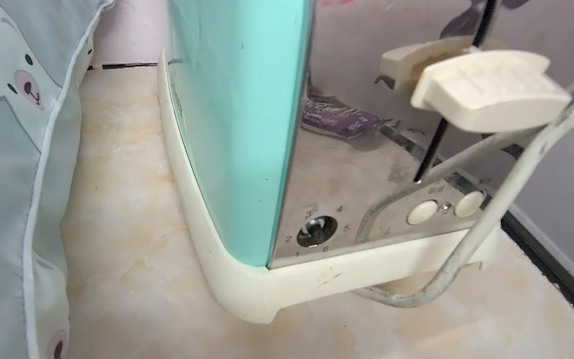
Question: Taking depth into account, what's the distance between the surface at (438,178) and the surface at (273,129) (cm)?
Answer: 8.5

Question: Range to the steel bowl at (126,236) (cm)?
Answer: not in view

Question: Depth estimate for the toaster at (227,87), please. Report lengths in cm.
Answer: 13.7

Question: I want to know how far the surface at (331,90) is from the camera. Report lengths in cm.
Answer: 12.7

